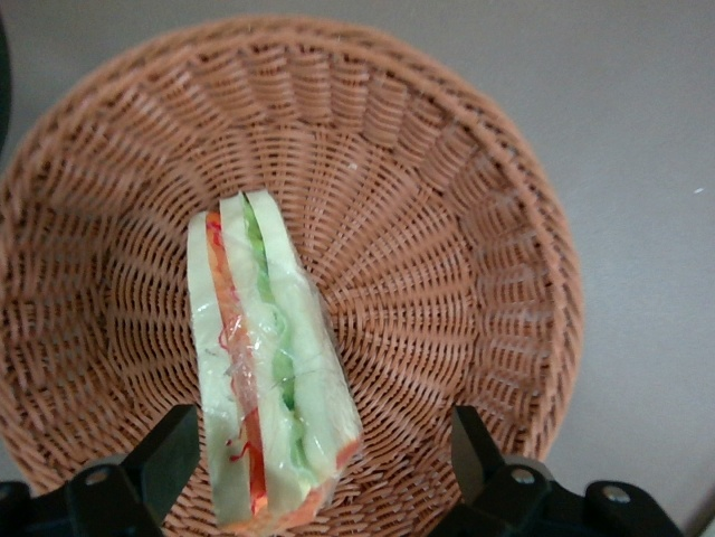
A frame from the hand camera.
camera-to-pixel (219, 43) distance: 18.9 cm
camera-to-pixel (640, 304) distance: 26.9 cm
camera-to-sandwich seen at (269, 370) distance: 16.2 cm
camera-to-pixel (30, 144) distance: 19.3 cm
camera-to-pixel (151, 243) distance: 24.3 cm
